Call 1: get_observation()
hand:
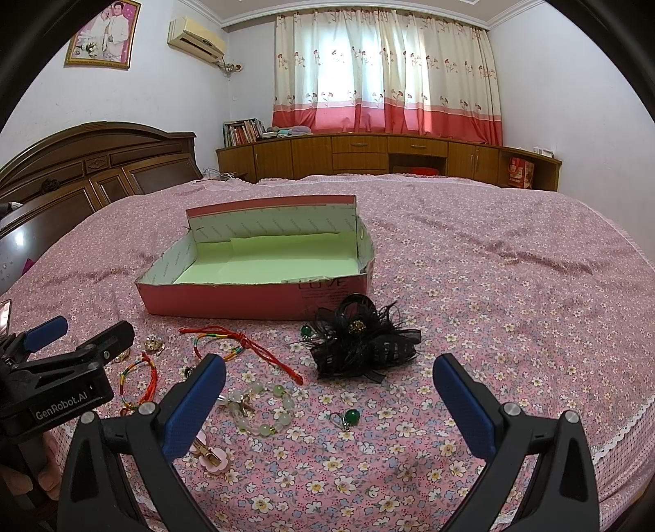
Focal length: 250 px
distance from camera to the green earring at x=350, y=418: 14.4 centimeters.
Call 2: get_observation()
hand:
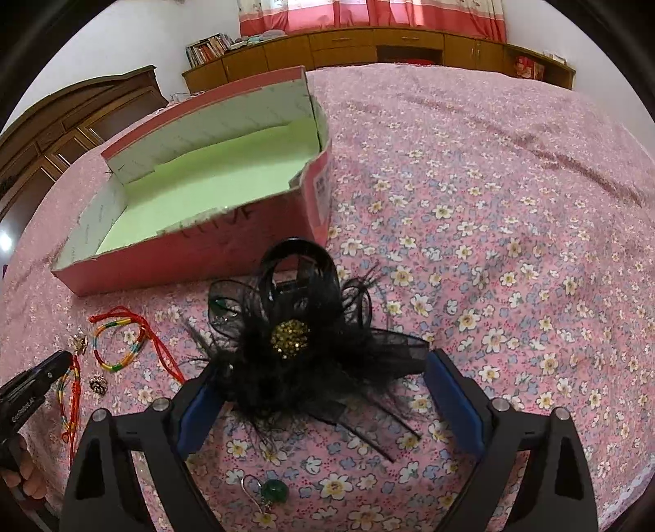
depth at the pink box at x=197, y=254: 12.0 centimeters.
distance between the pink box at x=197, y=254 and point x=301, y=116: 16.5 centimeters.
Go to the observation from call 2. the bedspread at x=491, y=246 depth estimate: 11.3 centimeters.
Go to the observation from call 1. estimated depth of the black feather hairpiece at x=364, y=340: 16.9 centimeters.
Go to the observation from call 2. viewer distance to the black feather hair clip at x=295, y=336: 8.8 centimeters.
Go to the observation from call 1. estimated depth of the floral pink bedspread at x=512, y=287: 24.6 centimeters.
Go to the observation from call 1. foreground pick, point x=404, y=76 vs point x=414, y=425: Point x=414, y=425.
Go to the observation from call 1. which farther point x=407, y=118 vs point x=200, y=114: Point x=407, y=118.
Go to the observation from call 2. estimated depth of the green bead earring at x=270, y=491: 6.7 centimeters.
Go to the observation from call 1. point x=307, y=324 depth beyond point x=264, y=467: 12.0 centimeters.
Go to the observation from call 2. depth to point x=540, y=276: 9.7 centimeters.
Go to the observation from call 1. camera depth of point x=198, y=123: 167.8 centimeters.
